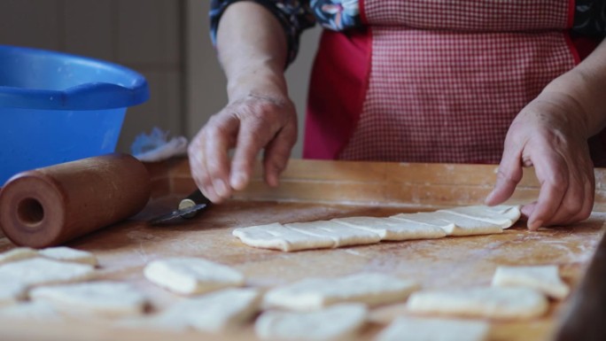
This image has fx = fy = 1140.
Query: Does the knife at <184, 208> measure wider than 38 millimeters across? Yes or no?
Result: No
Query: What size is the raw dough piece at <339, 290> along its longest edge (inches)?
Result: 5.0 inches or so.
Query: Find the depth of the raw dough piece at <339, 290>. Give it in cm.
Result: The raw dough piece at <339, 290> sits about 94.8 centimeters away.
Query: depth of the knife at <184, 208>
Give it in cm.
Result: 127.5 centimeters or so.
